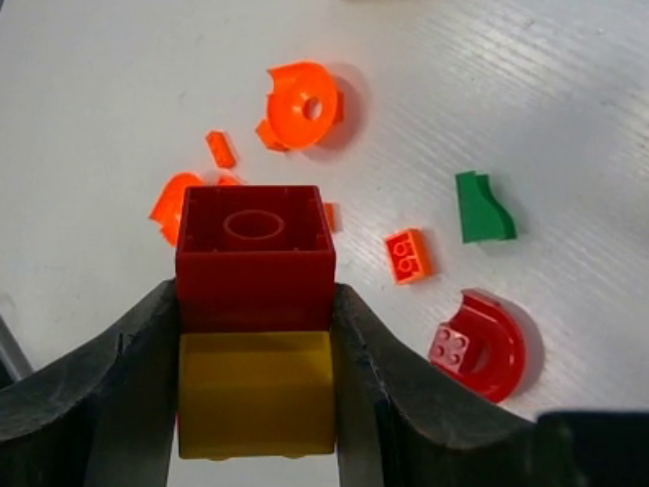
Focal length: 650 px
**Work out how far the point at [197, 176] is from the yellow brick at [256, 395]. I need it in cm. Digits only.**
29.9

**Next: the yellow brick at [256, 395] or the point at [276, 30], which is closer to the camera?**
yellow brick at [256, 395]

**What's the range from the camera to the point at [197, 176]? I need it in cm. Digits only.**
40.9

**Can you see whether the point at [48, 318] or the point at [574, 135] is farther from the camera?**
point at [48, 318]

**depth from camera for the point at [433, 345]
I need it in cm. Digits only.**
29.6

**Camera distance of the point at [125, 54]? I need it in cm. Digits only.**
46.8

**What distance separates the point at [164, 136] from the camera? I need it in cm. Digits only.**
43.9

**Estimate, in the real 3D scene, the distance from the point at [48, 318] to the point at [164, 136]. I need it in cm. Digits only.**
19.8

